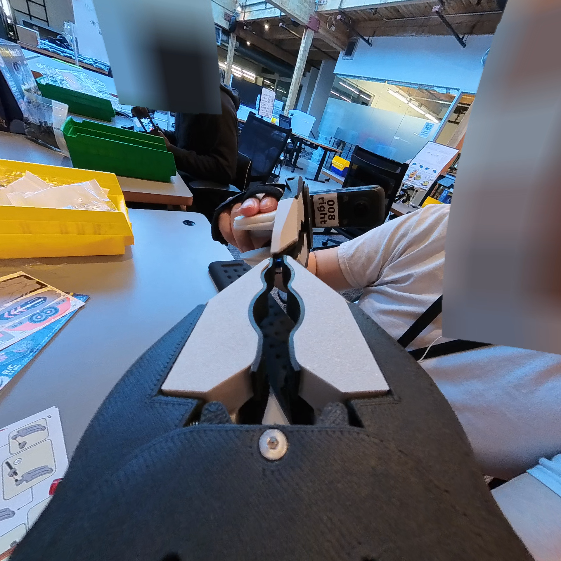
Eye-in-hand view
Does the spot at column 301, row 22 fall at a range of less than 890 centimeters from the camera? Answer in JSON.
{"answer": true}

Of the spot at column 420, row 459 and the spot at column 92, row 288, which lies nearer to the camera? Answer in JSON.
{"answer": "spot at column 420, row 459"}

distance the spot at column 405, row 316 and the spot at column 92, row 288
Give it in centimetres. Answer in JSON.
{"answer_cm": 53.2}

